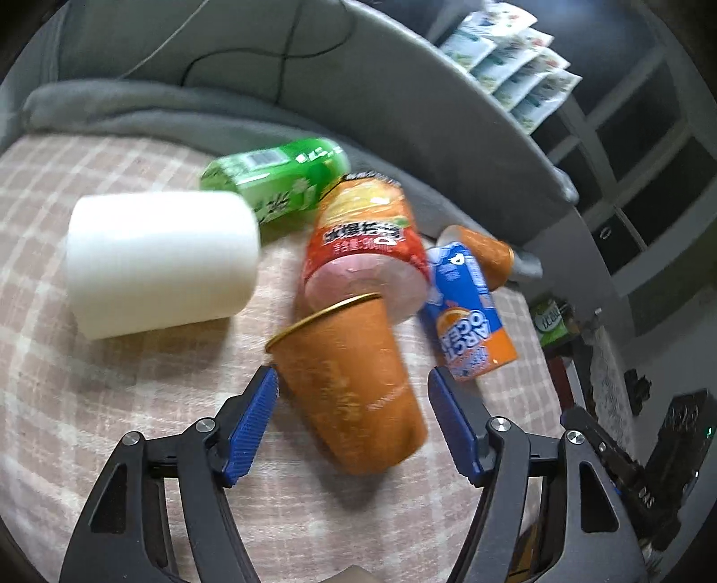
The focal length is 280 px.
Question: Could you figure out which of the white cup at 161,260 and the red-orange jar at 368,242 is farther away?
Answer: red-orange jar

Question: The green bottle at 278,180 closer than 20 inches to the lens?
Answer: yes

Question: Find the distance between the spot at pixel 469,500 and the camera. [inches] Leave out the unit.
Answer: 6.9

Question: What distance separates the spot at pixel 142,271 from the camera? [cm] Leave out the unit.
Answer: 8.9

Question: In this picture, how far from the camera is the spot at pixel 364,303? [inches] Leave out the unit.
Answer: 5.1

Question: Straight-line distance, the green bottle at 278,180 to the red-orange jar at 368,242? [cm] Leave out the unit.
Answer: 8.2

